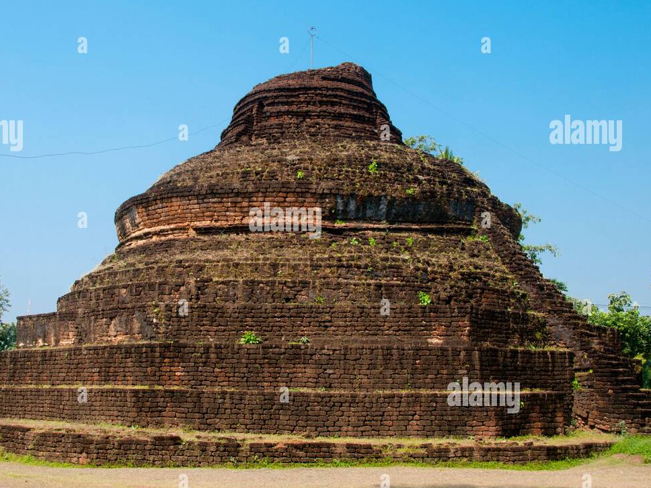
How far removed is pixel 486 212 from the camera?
71.7ft

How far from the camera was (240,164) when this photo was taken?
20997 mm

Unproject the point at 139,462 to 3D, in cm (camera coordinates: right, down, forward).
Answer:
(-346, 407, 1465)

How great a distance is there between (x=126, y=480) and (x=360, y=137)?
14459 millimetres

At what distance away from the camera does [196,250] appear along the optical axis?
19659 mm

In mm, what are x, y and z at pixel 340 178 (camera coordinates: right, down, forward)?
(380, -1663, 20281)

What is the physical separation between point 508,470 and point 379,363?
322 centimetres

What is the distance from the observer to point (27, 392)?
18.7 meters

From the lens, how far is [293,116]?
24.5 meters

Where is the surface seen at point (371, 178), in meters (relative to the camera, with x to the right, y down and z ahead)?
(1.17, -1.67, 20.43)

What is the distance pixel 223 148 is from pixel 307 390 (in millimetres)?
10779

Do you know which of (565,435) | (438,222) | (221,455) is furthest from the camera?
(438,222)

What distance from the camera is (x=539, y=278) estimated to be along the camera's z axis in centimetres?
2064

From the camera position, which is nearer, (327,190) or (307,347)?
(307,347)

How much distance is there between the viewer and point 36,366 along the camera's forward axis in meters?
19.4

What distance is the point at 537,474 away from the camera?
14.4 m

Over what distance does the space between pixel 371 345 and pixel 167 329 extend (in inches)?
176

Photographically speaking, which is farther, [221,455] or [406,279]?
[406,279]

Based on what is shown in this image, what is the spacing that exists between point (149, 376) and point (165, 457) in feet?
7.63

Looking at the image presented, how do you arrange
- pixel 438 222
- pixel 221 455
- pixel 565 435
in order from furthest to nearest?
pixel 438 222 → pixel 565 435 → pixel 221 455

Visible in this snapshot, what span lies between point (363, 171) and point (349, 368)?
20.3 feet

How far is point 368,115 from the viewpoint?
25487 millimetres

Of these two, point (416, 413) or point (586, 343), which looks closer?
point (416, 413)
